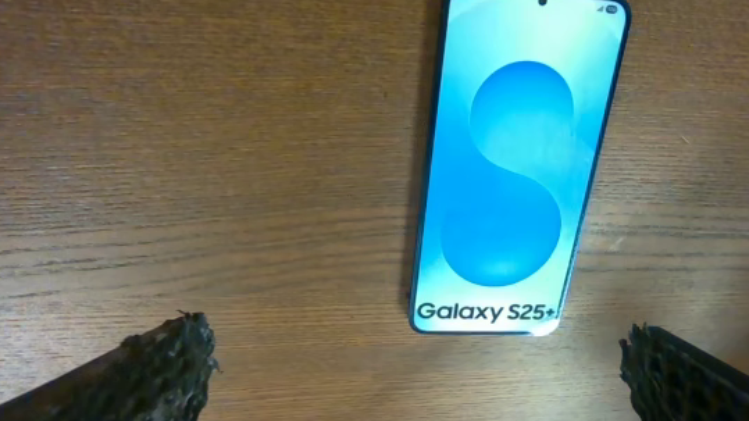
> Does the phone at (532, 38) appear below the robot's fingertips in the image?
No
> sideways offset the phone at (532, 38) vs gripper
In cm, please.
Right: 4.2cm
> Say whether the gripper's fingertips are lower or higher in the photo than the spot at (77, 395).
Higher
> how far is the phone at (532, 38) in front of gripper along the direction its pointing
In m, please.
0.114m
